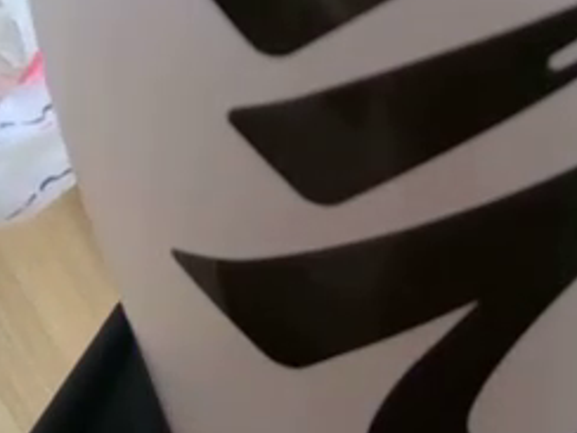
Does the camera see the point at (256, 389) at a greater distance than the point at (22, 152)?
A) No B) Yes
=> A) No
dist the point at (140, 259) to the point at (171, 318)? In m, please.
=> 0.006 m
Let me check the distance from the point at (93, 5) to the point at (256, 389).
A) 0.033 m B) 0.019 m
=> A) 0.033 m
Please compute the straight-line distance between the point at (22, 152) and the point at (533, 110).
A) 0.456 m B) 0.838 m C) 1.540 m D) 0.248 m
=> D) 0.248 m
